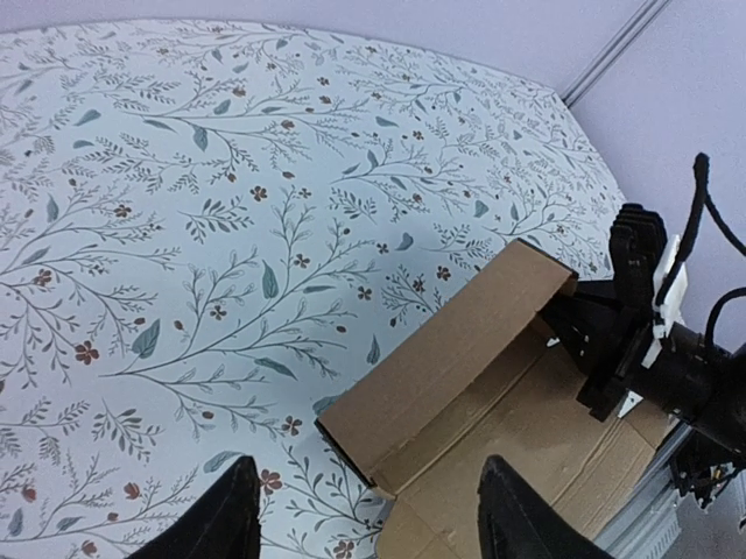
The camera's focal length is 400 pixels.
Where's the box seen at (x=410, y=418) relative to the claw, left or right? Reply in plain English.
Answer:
With the gripper as reference, the box seen at (x=410, y=418) sits to the right.
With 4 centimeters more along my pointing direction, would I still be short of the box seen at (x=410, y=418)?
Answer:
Yes.
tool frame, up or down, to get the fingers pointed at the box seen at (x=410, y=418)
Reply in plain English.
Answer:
For pointing at the box seen at (x=410, y=418), the required vertical shift in the tool frame is down.
